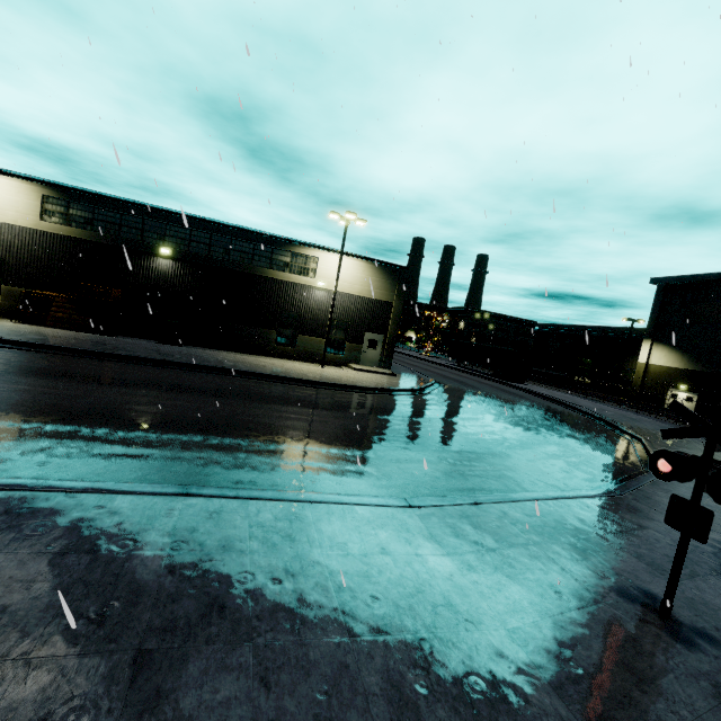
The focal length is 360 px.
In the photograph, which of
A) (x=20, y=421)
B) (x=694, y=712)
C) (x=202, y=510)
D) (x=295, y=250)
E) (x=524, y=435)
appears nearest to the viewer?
(x=694, y=712)

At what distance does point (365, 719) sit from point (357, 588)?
1.37m

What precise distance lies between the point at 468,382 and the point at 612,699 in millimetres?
31162

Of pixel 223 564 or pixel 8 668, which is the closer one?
pixel 8 668

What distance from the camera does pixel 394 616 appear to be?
12.5 ft

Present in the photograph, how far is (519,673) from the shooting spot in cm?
341

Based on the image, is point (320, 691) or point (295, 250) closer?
point (320, 691)

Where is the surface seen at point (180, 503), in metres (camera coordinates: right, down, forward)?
(-2.54, 2.02, 5.11)

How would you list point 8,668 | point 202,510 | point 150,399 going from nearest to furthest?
point 8,668 → point 202,510 → point 150,399

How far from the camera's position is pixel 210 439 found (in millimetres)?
8312

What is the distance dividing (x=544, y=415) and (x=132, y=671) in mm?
23114

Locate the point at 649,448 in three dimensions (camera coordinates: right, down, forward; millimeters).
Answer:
(12575, 3848, 15688)

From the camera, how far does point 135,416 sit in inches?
353

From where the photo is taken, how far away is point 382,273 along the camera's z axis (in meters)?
26.2

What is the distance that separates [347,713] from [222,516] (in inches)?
115

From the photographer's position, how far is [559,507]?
757 cm

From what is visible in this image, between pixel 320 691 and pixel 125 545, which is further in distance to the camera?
pixel 125 545

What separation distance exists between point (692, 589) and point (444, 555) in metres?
3.85

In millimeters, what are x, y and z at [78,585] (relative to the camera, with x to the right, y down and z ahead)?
(-2692, 2144, 3439)

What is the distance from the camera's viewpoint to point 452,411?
57.9 feet

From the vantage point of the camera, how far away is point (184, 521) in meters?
4.71

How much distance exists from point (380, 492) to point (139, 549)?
4.36 metres

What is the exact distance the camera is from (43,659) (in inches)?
107
